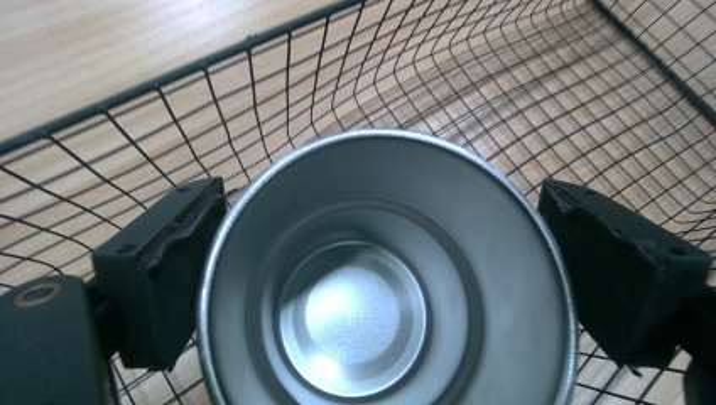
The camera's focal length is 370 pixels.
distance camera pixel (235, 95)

18.4cm

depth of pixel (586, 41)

22.7cm

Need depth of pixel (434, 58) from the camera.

20.6cm

